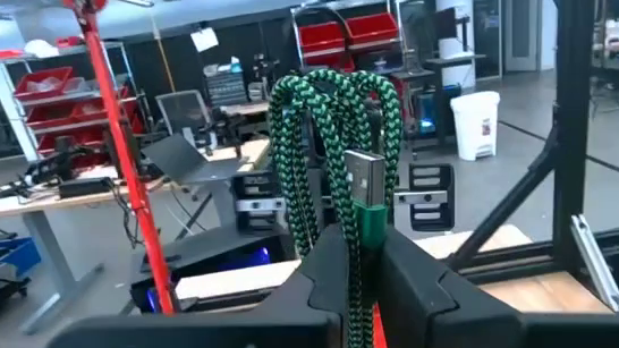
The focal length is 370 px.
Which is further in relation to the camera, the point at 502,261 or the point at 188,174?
the point at 188,174

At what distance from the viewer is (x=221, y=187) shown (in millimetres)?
2260

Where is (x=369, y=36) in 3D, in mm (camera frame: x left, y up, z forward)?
(-720, 1649, 4400)

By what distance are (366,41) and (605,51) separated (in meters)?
2.941

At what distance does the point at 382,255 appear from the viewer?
0.285 ft

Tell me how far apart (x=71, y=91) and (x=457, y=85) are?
4.534 m

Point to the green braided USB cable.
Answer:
(338, 143)

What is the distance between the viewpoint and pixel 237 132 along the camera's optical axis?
253.0 cm

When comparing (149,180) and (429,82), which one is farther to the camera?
(429,82)

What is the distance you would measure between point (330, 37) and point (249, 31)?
3.332 ft

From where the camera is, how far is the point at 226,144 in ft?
8.220

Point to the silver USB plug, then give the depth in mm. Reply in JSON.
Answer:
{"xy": [359, 177], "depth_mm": 96}

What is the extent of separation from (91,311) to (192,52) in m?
3.342

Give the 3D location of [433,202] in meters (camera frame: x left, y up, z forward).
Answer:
(-0.098, -0.022, 0.284)

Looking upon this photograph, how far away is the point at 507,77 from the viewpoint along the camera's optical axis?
17.080 ft

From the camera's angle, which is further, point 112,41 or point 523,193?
point 112,41

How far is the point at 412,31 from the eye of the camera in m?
4.462

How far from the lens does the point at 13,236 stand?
311.0 centimetres

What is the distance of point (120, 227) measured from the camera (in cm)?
369.3
